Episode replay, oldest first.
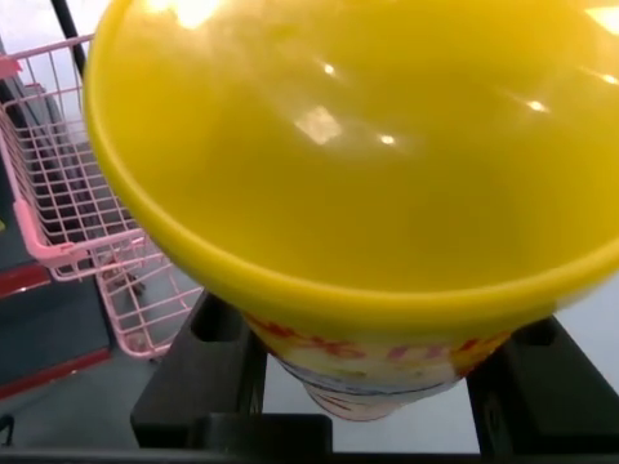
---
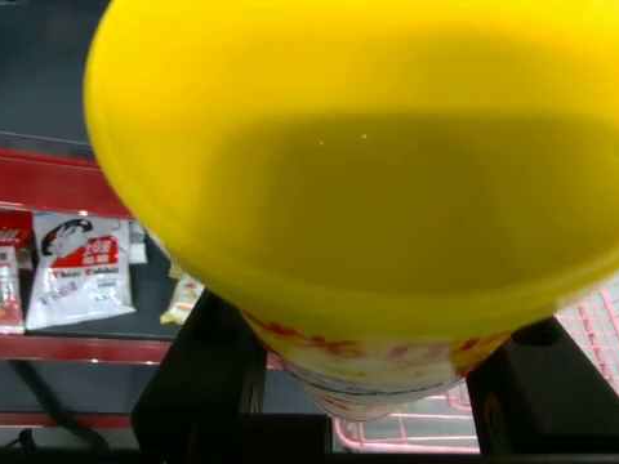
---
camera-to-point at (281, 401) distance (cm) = 96.8
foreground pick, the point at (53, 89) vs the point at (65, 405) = point at (53, 89)
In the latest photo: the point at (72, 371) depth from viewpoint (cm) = 93.3
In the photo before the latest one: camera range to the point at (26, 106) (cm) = 62.0
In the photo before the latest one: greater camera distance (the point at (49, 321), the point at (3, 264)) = point at (49, 321)
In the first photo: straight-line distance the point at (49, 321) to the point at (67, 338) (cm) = 5.7
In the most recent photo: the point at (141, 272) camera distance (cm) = 65.6
